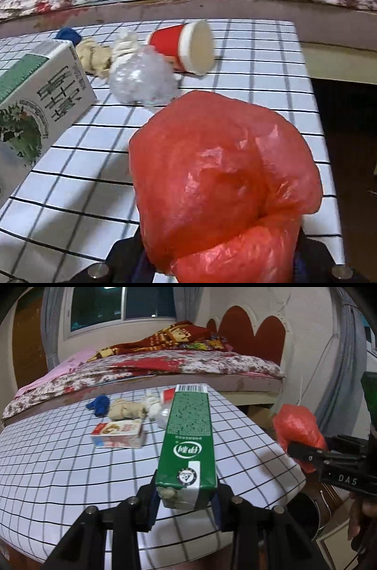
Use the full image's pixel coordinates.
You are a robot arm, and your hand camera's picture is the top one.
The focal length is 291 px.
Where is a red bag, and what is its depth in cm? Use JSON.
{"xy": [222, 192], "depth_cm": 8.7}
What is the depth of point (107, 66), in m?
0.38
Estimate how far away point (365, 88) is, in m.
1.04
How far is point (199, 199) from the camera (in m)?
0.09
